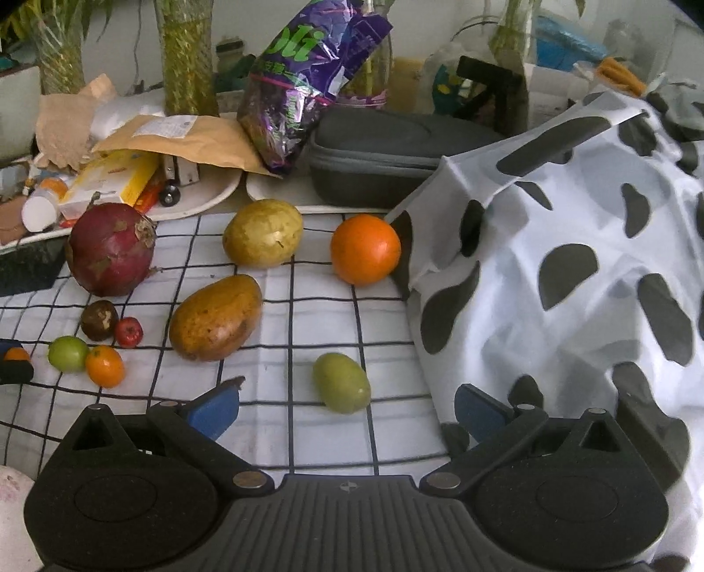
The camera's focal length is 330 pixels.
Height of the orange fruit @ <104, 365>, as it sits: 2.6 cm
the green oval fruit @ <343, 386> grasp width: 2.8 cm
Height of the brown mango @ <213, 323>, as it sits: 3.4 cm
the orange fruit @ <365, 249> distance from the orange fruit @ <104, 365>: 19.1 cm
